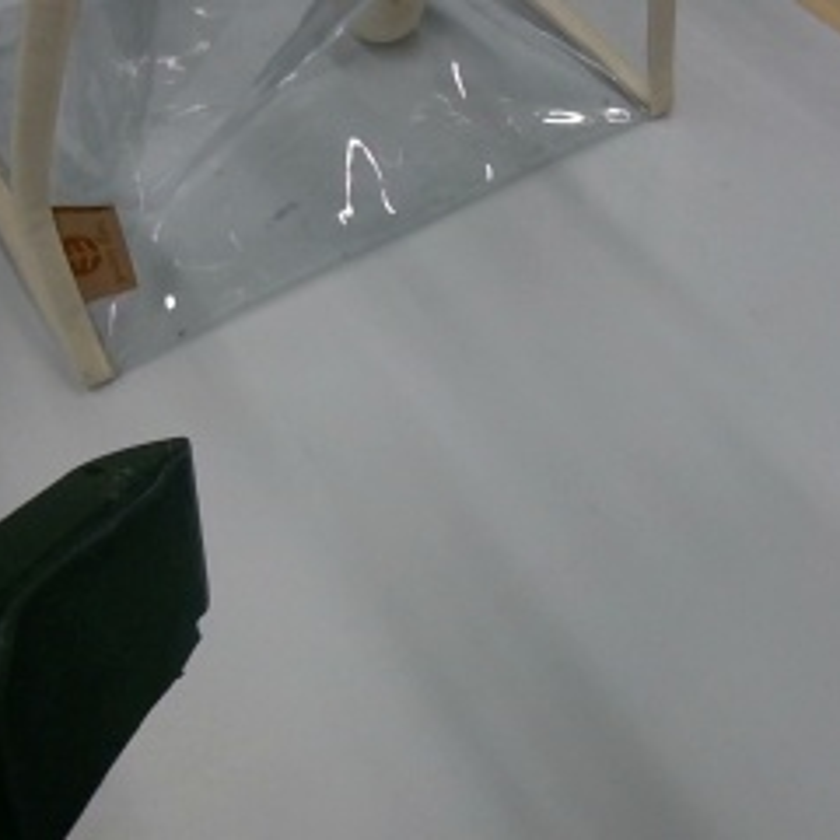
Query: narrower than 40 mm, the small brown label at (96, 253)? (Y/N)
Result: Y
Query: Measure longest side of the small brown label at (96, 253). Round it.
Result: 0.03 m
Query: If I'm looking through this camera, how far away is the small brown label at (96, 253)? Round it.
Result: 0.23 m
